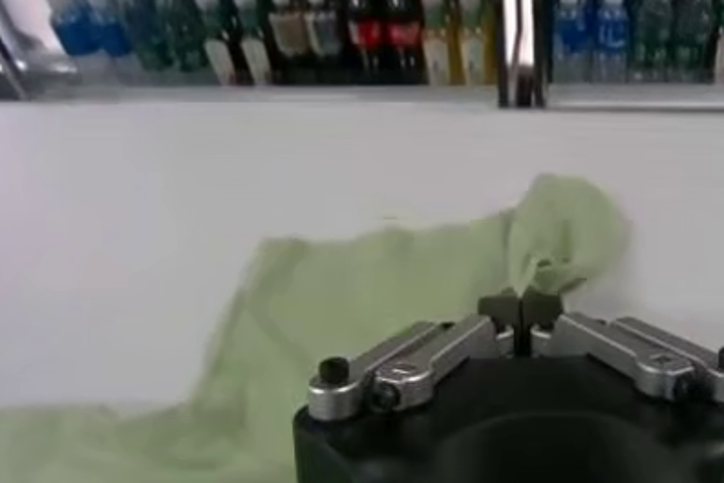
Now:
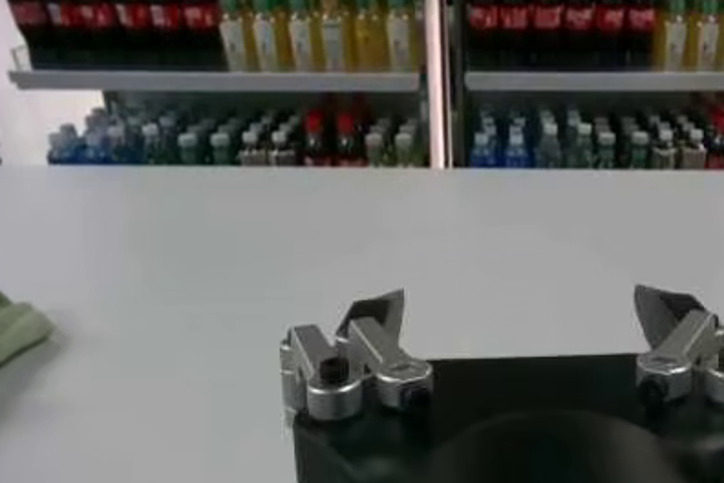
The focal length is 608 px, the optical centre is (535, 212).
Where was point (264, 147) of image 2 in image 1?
[298, 9]
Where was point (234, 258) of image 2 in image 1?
[171, 377]
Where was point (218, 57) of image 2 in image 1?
out of view
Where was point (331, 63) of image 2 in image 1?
out of view
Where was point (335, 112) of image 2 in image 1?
out of view
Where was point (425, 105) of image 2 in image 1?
out of view
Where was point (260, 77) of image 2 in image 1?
out of view
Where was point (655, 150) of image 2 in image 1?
out of view
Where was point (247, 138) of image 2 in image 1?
out of view
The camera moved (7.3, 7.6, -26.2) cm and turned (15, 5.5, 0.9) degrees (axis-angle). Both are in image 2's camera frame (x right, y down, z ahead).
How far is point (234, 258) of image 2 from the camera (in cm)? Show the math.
In image 1: (171, 377)
Lens distortion: small
Corrected for the turn = (171, 377) rotated by (-15, -5.5, -0.9) degrees = (38, 594)
Shift in y = 594 − 258 = 336 px
Pixels from centre = 594 − 212 = 382 px
Depth = (focal length × move down − pixels from centre × move ahead) / shift = (608 × 7.6 − 382 × (-26.2)) / 336 = (4620.8 − (-10008.4)) / 336 = 14629.2 / 336 = 43.5 cm
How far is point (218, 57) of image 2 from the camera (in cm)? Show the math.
In image 1: out of view, so can't triangulate
Depth ≈ 135.6 cm
